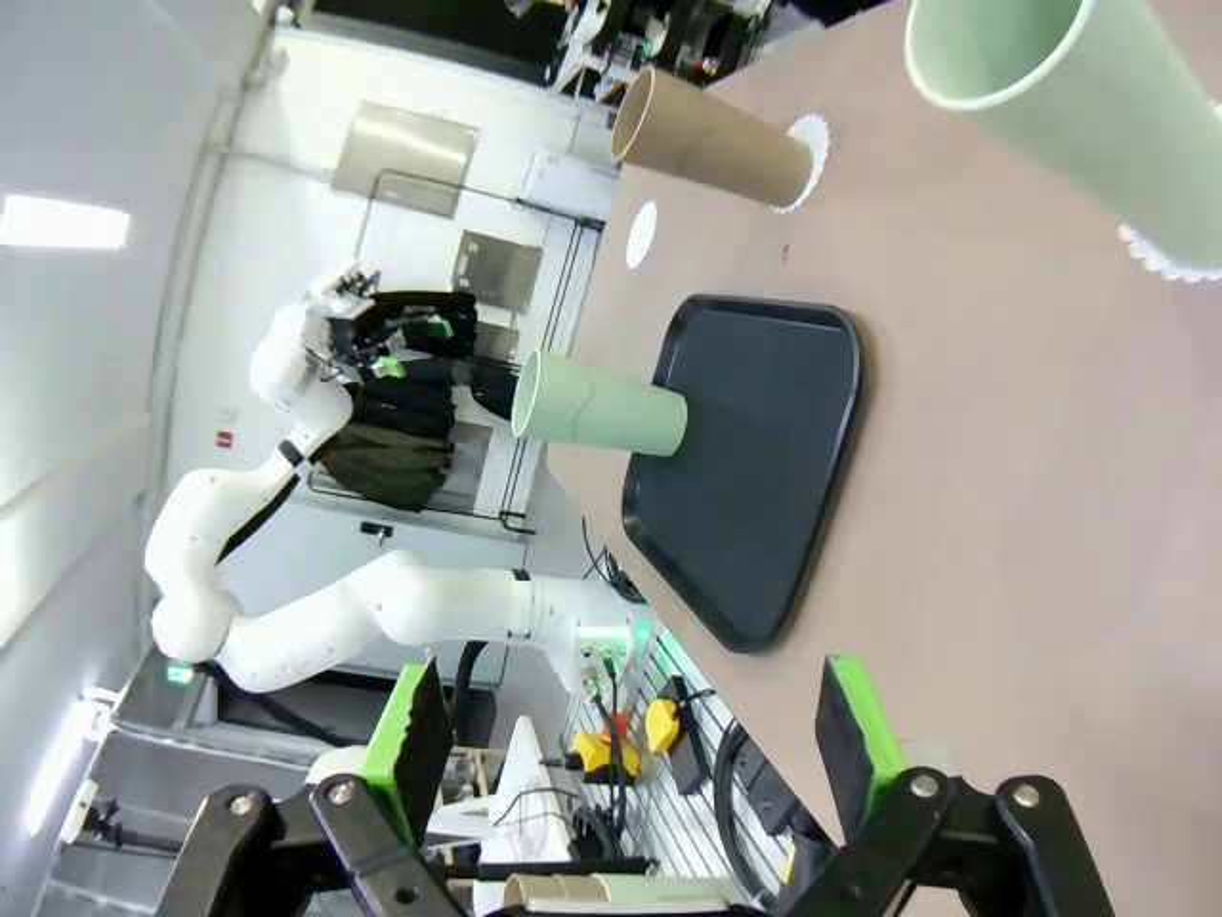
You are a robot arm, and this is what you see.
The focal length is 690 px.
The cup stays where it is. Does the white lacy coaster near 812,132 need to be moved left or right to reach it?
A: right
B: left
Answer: B
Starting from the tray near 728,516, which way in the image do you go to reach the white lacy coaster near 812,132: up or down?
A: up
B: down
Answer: A
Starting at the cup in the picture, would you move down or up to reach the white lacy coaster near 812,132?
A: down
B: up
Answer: B
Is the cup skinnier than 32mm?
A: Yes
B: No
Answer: B
